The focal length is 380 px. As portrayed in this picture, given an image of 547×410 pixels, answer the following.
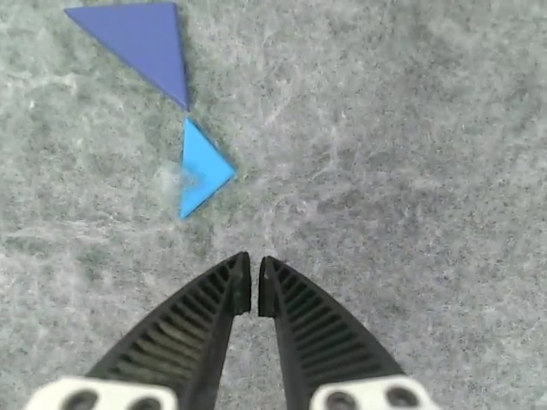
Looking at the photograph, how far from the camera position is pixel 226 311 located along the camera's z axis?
0.109m

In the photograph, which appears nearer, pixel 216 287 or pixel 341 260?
pixel 216 287

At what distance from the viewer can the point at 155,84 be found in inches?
7.04

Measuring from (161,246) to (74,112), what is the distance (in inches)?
2.92

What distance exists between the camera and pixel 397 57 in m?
0.196

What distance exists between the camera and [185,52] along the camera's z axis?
18.5 centimetres

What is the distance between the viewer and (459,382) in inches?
8.13

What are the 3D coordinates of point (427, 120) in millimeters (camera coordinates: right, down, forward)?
(75, -43, 198)

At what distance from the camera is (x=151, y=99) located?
0.603ft

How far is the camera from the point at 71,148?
18.1 cm

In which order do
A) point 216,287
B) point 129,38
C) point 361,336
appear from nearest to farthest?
point 361,336, point 216,287, point 129,38

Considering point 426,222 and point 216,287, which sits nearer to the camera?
point 216,287

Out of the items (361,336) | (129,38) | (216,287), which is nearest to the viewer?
(361,336)

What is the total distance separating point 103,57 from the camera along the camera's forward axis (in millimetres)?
181

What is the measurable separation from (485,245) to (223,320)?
0.522 feet

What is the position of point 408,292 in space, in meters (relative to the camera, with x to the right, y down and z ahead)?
(0.066, 0.046, 0.201)

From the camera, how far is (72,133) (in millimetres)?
181

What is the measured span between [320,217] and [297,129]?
46mm

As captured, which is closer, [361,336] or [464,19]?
[361,336]

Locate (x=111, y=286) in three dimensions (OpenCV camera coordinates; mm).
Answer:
(-81, 39, 186)

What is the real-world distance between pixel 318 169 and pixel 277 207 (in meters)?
0.028

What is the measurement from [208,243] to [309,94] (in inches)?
3.50

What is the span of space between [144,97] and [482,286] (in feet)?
0.646
